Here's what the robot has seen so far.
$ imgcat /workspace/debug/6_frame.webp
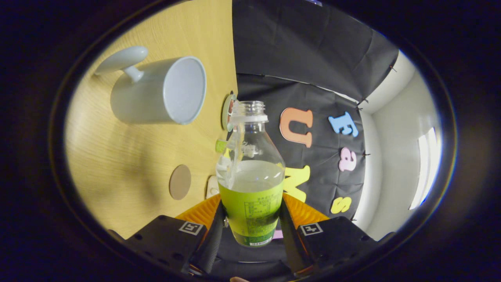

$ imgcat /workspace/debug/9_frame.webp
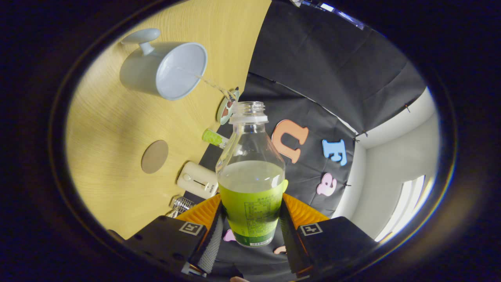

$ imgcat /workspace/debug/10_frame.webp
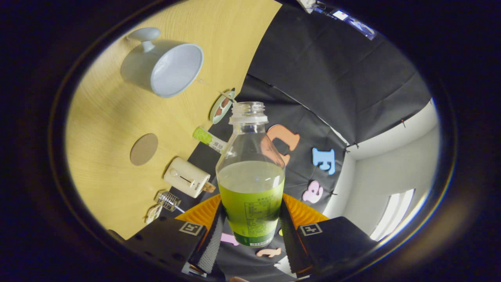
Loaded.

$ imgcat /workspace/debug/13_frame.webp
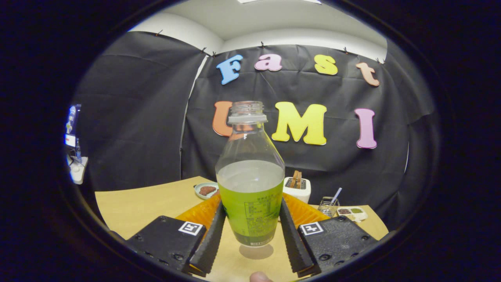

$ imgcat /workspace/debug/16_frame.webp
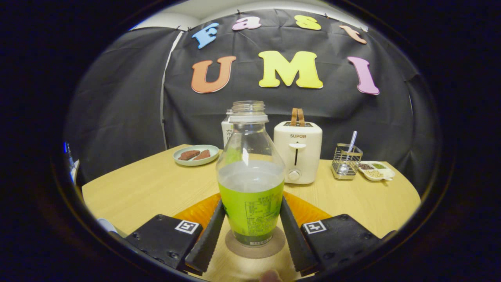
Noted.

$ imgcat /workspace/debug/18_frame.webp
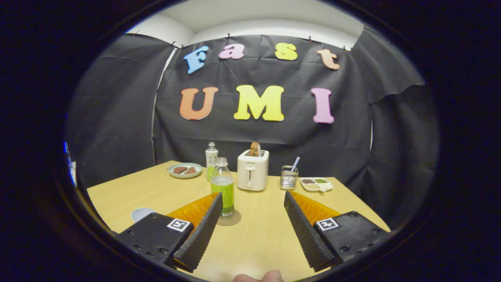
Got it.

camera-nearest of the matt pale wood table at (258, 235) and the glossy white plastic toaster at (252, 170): The matt pale wood table
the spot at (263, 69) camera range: 750 millimeters
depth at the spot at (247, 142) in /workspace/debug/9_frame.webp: 101 millimeters
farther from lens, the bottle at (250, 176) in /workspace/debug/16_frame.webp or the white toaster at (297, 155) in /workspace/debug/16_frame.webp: The white toaster
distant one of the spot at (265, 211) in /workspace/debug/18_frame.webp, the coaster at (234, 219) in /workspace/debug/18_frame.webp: The spot at (265, 211) in /workspace/debug/18_frame.webp
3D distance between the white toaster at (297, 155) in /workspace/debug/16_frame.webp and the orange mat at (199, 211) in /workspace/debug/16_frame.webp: 259 millimeters
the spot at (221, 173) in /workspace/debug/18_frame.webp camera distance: 295 millimeters
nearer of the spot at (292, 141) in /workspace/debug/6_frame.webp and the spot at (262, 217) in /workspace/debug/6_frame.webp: The spot at (262, 217) in /workspace/debug/6_frame.webp
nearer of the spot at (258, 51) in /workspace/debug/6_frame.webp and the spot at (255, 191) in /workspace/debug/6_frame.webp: The spot at (255, 191) in /workspace/debug/6_frame.webp
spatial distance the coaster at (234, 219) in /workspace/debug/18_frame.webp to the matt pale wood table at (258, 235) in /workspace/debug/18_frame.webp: 99 millimeters
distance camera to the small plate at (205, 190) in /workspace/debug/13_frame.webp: 575 millimeters
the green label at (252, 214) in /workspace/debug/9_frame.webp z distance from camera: 93 millimeters
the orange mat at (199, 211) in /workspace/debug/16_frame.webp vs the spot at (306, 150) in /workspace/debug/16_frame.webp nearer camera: The orange mat at (199, 211) in /workspace/debug/16_frame.webp
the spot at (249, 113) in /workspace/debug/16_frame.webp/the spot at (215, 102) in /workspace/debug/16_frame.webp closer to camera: The spot at (249, 113) in /workspace/debug/16_frame.webp
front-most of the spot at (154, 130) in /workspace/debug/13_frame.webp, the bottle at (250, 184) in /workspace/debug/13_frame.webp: The bottle at (250, 184) in /workspace/debug/13_frame.webp
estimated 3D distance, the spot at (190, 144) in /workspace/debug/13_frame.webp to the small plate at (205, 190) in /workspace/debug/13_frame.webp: 481 millimeters
